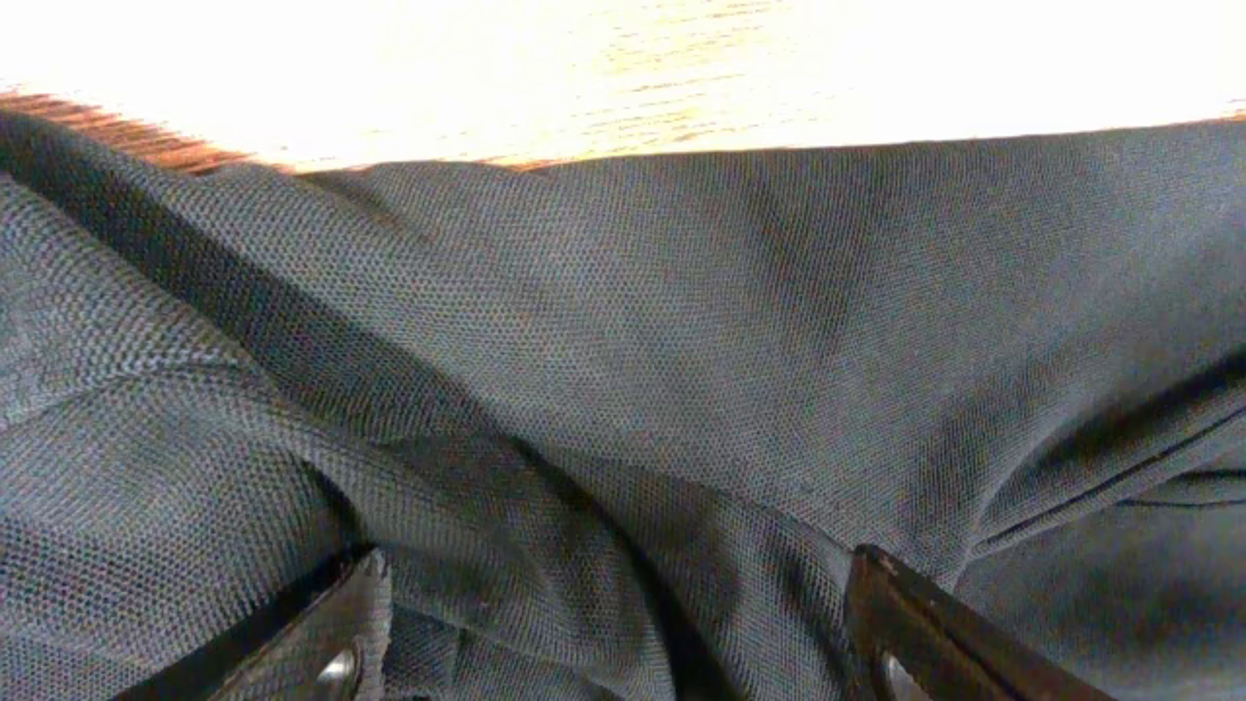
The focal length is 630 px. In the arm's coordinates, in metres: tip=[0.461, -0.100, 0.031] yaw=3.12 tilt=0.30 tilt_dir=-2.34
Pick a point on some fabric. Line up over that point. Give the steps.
Fabric: at (616, 380)
Going straight down, the gripper lands at: (589, 490)
Error right in the picture ≈ 0.006 m
Error up in the picture ≈ 0.022 m
Picture right, in the arm's axes = (cos(yaw), sin(yaw)) = (cos(3.12), sin(3.12)) = (-1.000, 0.022)
Picture up, in the arm's axes = (-sin(yaw), cos(yaw)) = (-0.022, -1.000)
Move = error right × picture right + error up × picture up = 0.006 × (-1.000, 0.022) + 0.022 × (-0.022, -1.000) = (-0.006, -0.022) m
New position = tip + move = (0.461, -0.100) + (-0.006, -0.022) = (0.455, -0.122) m
Length of the move = √((-0.006)² + (-0.022)²) = 0.023 m
Lined up already (within 0.02 m)? 0.023 ≥ 0.02, so no
